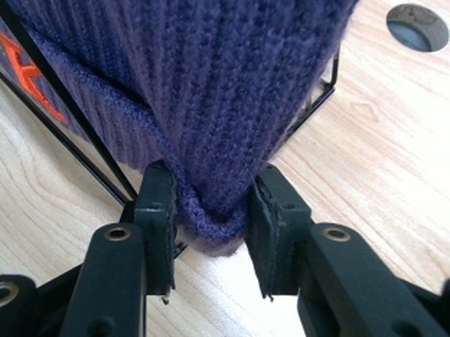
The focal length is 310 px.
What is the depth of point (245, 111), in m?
0.06
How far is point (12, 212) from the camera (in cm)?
17.8
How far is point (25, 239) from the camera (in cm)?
17.2
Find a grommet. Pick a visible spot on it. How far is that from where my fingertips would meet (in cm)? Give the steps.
Where the fingertips would meet: at (207, 188), depth ≈ 11.2 cm
Grommet: at (417, 26), depth ≈ 24.4 cm
Ahead = object depth − fingertip depth = 24.4 − 11.2 = 13.2 cm
Right of the fingertips ≈ 17.7 cm
Down from the fingertips ≈ -11.7 cm
Distance = √(ahead² + right² + down²) = √(13.2² + 17.7² + (-11.7)²) = 25.0 cm
